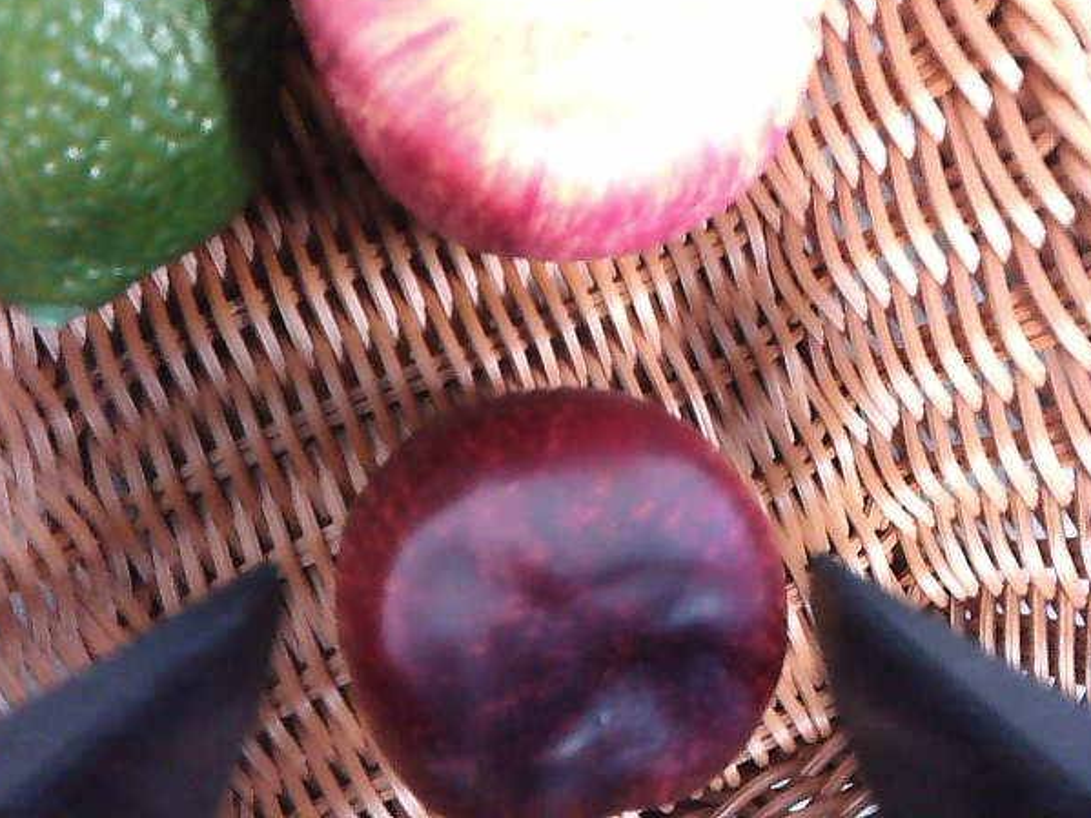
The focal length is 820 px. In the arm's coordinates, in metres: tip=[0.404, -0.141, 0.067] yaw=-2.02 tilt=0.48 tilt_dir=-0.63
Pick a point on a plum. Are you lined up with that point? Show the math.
Plum: pixel (561, 602)
Spot straight below the gripper: (554, 580)
Offset right in the image ~ -0.003 m
Offset up in the image ~ 0.001 m
Image right, in the arm's axes = (cos(yaw), sin(yaw)) = (cos(-2.02), sin(-2.02)) = (-0.434, -0.901)
Image up, in the arm's axes = (-sin(yaw), cos(yaw)) = (0.901, -0.434)
Move = offset right * image right + offset up * image up = -0.003 * (-0.434, -0.901) + 0.001 * (0.901, -0.434) = (0.002, 0.002) m
New position = tip + move = (0.404, -0.141) + (0.002, 0.002) = (0.406, -0.139) m
Distance to move = sqrt(0.002**2 + 0.002**2) = 0.003 m
Lined up (within 0.02 m)? 0.003 < 0.02, so yes
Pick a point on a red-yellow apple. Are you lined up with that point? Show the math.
Red-yellow apple: pixel (569, 81)
Spot straight below the gripper: (554, 580)
Offset right in the image ~ -0.002 m
Offset up in the image ~ 0.059 m
Image right, in the arm's axes = (cos(yaw), sin(yaw)) = (cos(-2.02), sin(-2.02)) = (-0.434, -0.901)
Image up, in the arm's axes = (-sin(yaw), cos(yaw)) = (0.901, -0.434)
Move = offset right * image right + offset up * image up = -0.002 * (-0.434, -0.901) + 0.059 * (0.901, -0.434) = (0.054, -0.024) m
New position = tip + move = (0.404, -0.141) + (0.054, -0.024) = (0.458, -0.165) m
Distance to move = sqrt(0.054**2 + (-0.024)**2) = 0.059 m
Lined up (within 0.02 m)? 0.059 >= 0.02, so no
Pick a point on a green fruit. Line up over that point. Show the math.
Green fruit: pixel (81, 108)
Spot straight below the gripper: (554, 580)
Offset right in the image ~ -0.060 m
Offset up in the image ~ 0.060 m
Image right, in the arm's axes = (cos(yaw), sin(yaw)) = (cos(-2.02), sin(-2.02)) = (-0.434, -0.901)
Image up, in the arm's axes = (-sin(yaw), cos(yaw)) = (0.901, -0.434)
Move = offset right * image right + offset up * image up = -0.060 * (-0.434, -0.901) + 0.060 * (0.901, -0.434) = (0.080, 0.028) m
New position = tip + move = (0.404, -0.141) + (0.080, 0.028) = (0.484, -0.113) m
Distance to move = sqrt(0.080**2 + 0.028**2) = 0.085 m
Lined up to begin with (within 0.02 m)? 0.085 >= 0.02, so no
